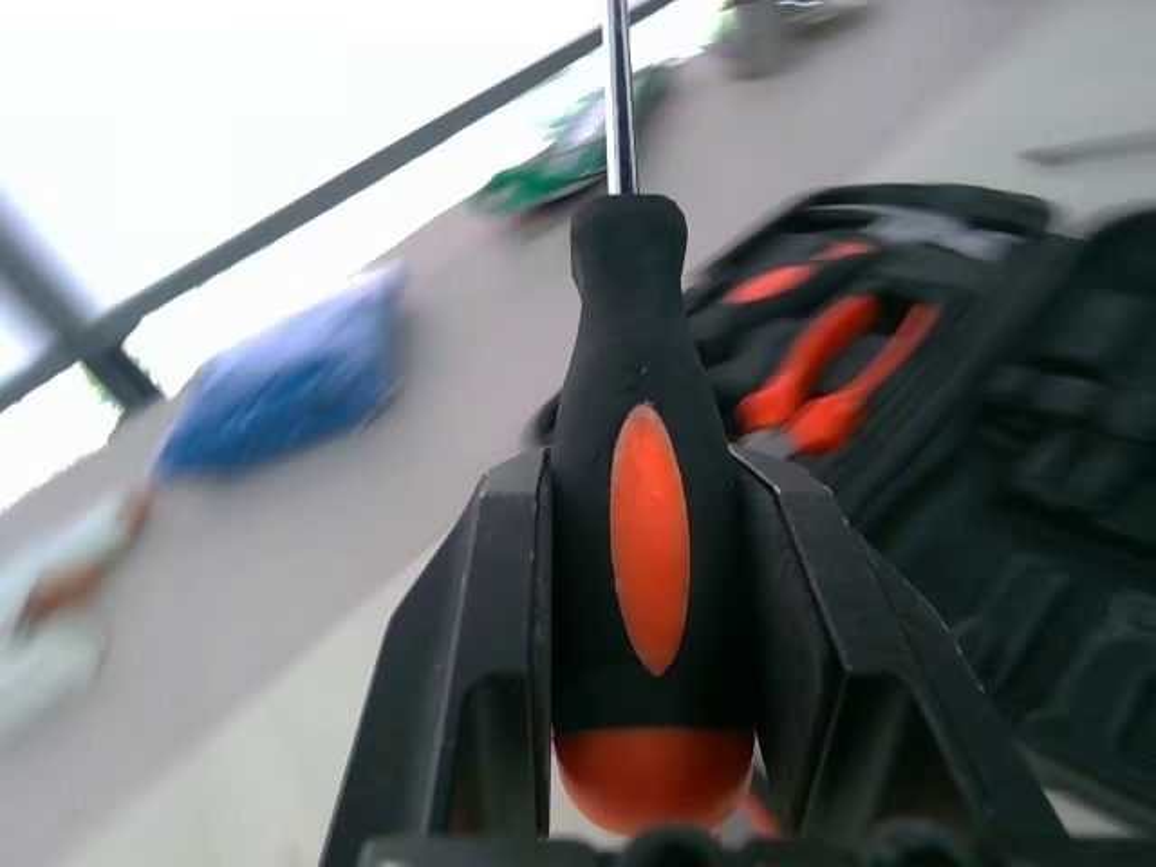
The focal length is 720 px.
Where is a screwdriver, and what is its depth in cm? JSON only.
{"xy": [634, 542], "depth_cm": 7.5}
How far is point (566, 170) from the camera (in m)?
0.554
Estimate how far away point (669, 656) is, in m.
0.073
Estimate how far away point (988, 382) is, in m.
0.246
